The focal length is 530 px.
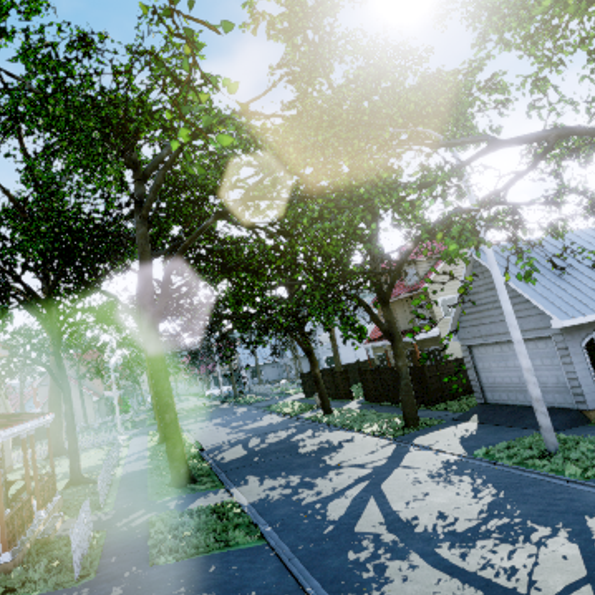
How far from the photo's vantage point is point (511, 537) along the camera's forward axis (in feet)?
37.2

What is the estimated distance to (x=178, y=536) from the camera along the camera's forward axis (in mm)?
14417

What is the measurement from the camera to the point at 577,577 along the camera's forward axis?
942 cm

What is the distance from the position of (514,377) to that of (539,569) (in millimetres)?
13468

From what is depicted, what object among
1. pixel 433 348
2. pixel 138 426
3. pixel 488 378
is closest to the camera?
pixel 488 378

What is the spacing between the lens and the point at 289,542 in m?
13.1

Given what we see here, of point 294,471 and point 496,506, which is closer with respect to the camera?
point 496,506

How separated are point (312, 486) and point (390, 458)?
11.3ft

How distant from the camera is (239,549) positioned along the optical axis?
12947 millimetres

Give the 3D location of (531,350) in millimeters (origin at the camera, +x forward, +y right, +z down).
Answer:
(21323, 8277, 1763)

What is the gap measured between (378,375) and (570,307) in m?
15.8

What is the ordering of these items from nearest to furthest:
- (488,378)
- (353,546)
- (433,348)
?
(353,546) → (488,378) → (433,348)

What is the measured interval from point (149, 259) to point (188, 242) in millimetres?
2050

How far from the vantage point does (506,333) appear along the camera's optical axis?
72.8 feet

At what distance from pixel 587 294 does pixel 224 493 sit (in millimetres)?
14306

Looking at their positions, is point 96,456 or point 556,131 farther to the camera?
point 96,456

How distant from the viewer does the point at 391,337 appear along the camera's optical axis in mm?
25260

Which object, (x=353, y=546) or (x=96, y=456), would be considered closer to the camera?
(x=353, y=546)

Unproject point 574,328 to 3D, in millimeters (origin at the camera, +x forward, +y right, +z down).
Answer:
(19683, 9019, 884)

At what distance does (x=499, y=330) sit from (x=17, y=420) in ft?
58.9

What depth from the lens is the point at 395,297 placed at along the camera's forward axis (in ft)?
131

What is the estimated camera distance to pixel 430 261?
123 feet

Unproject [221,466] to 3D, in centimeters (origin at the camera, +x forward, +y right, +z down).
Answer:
(2407, -357, 731)
